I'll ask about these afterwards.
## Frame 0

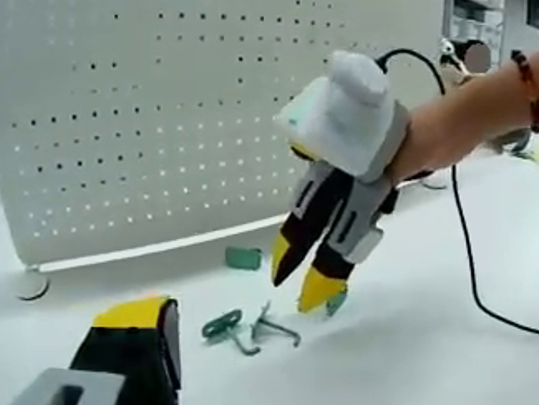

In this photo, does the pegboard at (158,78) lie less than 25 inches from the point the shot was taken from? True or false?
True.

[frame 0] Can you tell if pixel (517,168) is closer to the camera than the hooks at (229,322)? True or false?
False.

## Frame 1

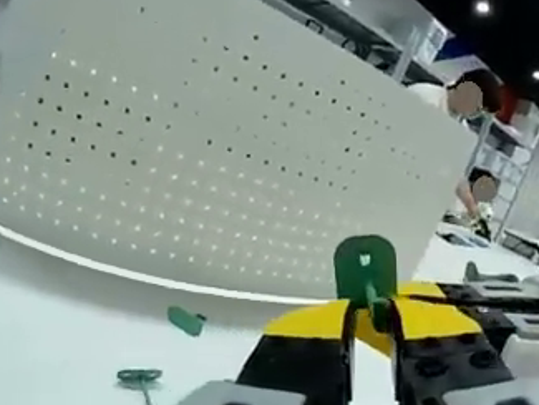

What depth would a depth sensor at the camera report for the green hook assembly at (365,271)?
5.2 inches.

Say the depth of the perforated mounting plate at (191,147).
15.6 inches.

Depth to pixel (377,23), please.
116.3 inches.

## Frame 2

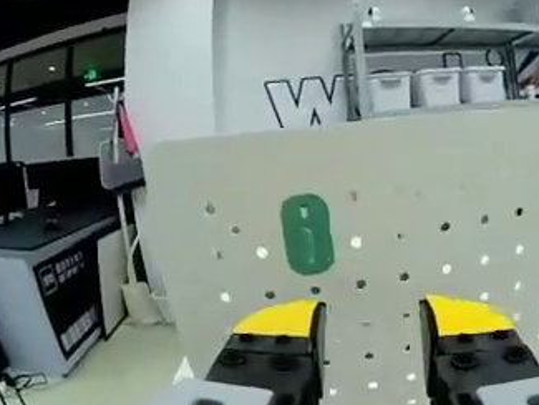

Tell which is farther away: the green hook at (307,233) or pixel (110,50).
Pixel (110,50).

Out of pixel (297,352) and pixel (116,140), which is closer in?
Pixel (297,352).

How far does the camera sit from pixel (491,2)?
88.7 inches.

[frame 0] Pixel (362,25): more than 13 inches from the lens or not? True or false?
True.

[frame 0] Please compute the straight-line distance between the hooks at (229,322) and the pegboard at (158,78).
10.4 inches.

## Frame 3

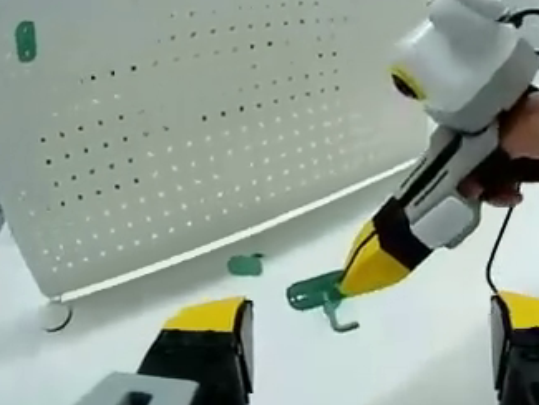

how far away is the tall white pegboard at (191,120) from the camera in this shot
16.5 inches.

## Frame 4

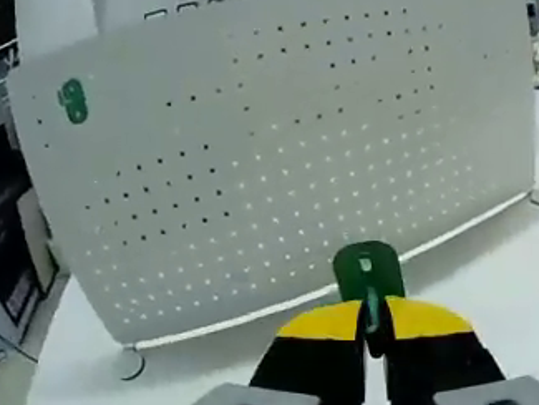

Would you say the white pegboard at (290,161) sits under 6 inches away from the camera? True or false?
False.

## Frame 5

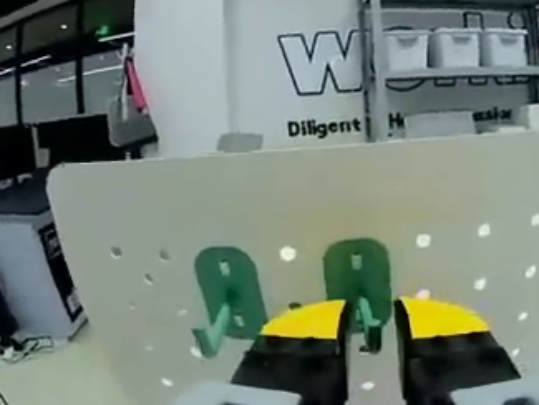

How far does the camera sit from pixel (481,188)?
4.5 inches.

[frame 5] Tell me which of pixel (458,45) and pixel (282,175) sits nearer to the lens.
Pixel (282,175).

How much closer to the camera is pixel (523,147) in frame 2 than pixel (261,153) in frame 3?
12.3 inches.

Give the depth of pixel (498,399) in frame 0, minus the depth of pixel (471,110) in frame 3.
2.3 inches.

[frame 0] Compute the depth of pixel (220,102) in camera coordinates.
16.4 inches.

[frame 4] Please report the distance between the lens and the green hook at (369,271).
4.9 inches.

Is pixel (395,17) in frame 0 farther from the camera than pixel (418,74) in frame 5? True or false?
False.

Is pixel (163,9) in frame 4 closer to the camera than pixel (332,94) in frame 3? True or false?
False.

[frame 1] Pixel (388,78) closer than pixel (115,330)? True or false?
False.

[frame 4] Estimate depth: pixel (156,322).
16.9 inches.

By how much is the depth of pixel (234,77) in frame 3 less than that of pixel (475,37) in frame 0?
114.8 inches.

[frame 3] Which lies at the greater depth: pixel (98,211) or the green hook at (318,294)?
Pixel (98,211).

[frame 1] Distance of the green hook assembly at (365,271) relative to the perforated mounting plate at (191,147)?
12.0 inches.

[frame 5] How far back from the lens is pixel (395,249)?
5.0 inches.

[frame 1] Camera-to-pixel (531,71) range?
139.0 inches.

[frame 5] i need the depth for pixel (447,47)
66.3 inches.

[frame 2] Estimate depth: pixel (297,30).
97.0 inches.

